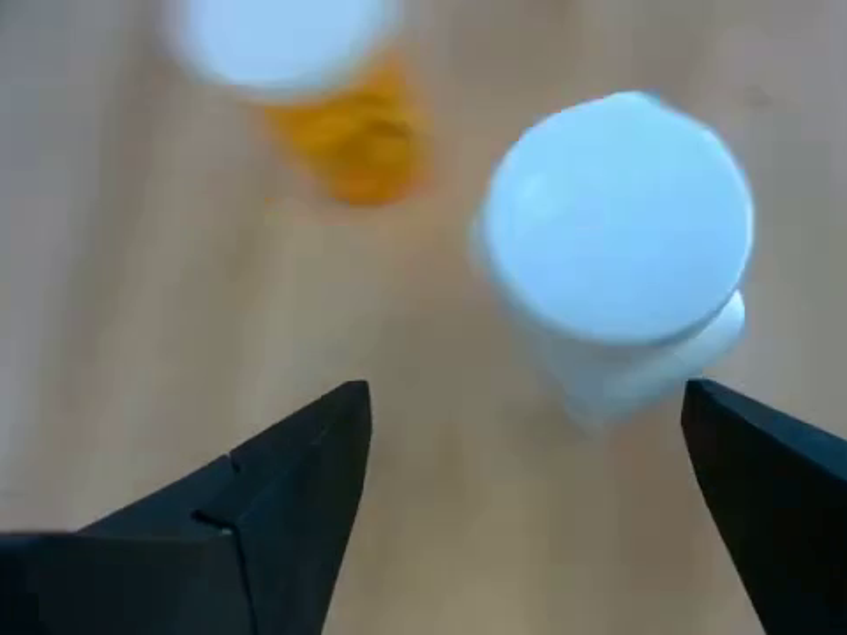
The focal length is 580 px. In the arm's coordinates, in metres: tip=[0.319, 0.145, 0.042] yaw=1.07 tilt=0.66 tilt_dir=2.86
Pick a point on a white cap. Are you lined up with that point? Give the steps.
White cap: pixel (622, 230)
Where the gripper would land if lowered straight down: (563, 440)
Error right in the picture: about 0.013 m
Error up in the picture: about 0.026 m
Picture right, in the arm's axes = (cos(yaw), sin(yaw)) = (cos(1.07), sin(1.07)) = (0.480, 0.877)
Picture up, in the arm's axes = (-sin(yaw), cos(yaw)) = (-0.877, 0.480)
Move = error right * picture right + error up * picture up = 0.013 * (0.480, 0.877) + 0.026 * (-0.877, 0.480) = (-0.017, 0.024) m
Goal = tip + move = (0.319, 0.145) + (-0.017, 0.024) = (0.302, 0.169) m
Distance to move = sqrt((-0.017)^2 + 0.024^2) = 0.029 m
Lined up (within 0.02 m)? 0.029 >= 0.02, so no
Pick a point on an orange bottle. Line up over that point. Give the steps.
Orange bottle: pixel (336, 108)
Where the gripper would land if lowered straight down: (563, 440)
Error right in the picture: about -0.048 m
Error up in the picture: about 0.072 m
Picture right, in the arm's axes = (cos(yaw), sin(yaw)) = (cos(1.07), sin(1.07)) = (0.480, 0.877)
Picture up, in the arm's axes = (-sin(yaw), cos(yaw)) = (-0.877, 0.480)
Move = error right * picture right + error up * picture up = -0.048 * (0.480, 0.877) + 0.072 * (-0.877, 0.480) = (-0.086, -0.008) m
Goal = tip + move = (0.319, 0.145) + (-0.086, -0.008) = (0.233, 0.137) m
Distance to move = sqrt((-0.086)^2 + (-0.008)^2) = 0.086 m
Lined up already (within 0.02 m)? 0.086 >= 0.02, so no
